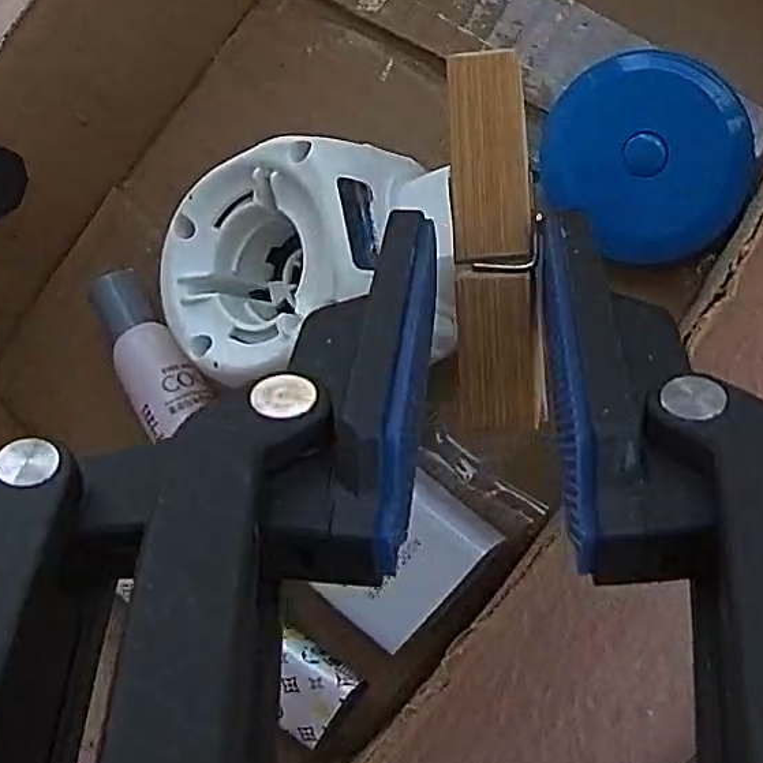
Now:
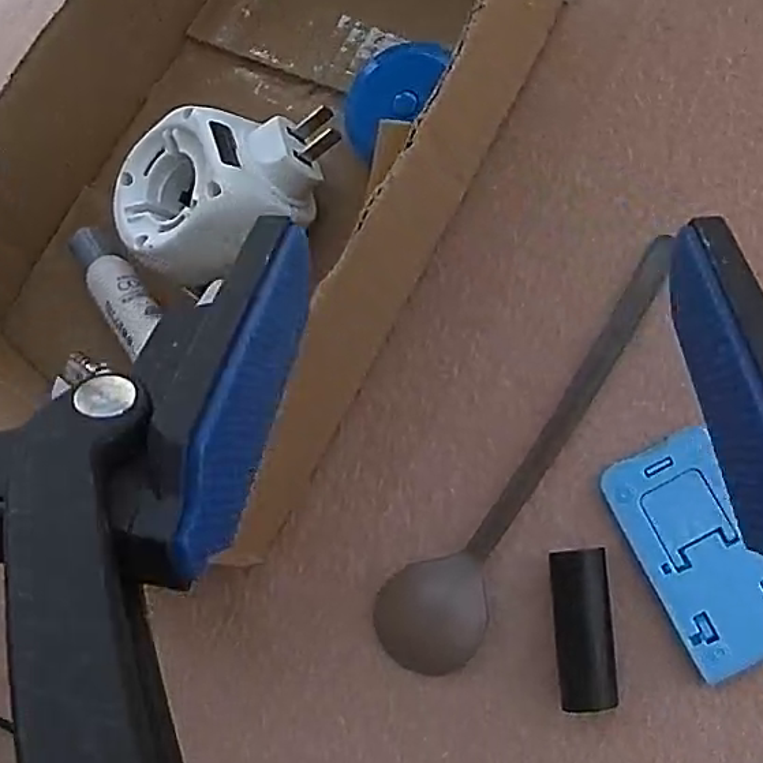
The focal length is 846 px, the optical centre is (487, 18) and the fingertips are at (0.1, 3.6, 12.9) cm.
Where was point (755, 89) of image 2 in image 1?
out of view
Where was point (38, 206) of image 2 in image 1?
[51, 213]
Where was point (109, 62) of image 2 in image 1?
[163, 1]
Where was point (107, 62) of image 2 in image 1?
[160, 0]
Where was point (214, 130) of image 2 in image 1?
[343, 190]
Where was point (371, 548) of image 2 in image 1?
out of view
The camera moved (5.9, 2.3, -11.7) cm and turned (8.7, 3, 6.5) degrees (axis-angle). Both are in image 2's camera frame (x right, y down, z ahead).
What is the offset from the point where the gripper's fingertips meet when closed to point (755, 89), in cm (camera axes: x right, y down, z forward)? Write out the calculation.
Same point in image 1: out of view, so can't triangulate
Depth by eye ≈ 28.9 cm
Right of the camera ≈ 9.5 cm
Down from the camera ≈ 2.5 cm
Offset = (right, down, depth) − fingertips = (9.5, 2.5, 28.9) − (0.1, 3.6, 12.9) = (9.4, -1.1, 16.0) cm
Would the fingertips close on that exact spot? no
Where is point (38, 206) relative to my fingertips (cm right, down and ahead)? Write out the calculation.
Same point in image 1: (51, 213)
Lens distortion: significant, but it mostly cancels in the depth
Without the rotation = (51, 213) rotated by (-8.7, -3, -6.5) degrees = (3, 418)
Parallax in y = 418 − 206 = 212 px
Pixels from centre = 418 − 18 = 400 px
Depth = (focal length × move down − pixels from centre × move ahead) ÷ parallax = (846 × 2.3 − 400 × (-11.7)) ÷ 212 = (1945.8 − (-4680)) ÷ 212 = 6625.8 ÷ 212 = 31.3 cm
Right of the camera ≈ -18.8 cm
Down from the camera ≈ 7.9 cm
Offset = (right, down, depth) − fingertips = (-18.8, 7.9, 31.3) − (0.1, 3.6, 12.9) = (-18.9, 4.3, 18.4) cm
Would the fingertips close on that exact spot? no
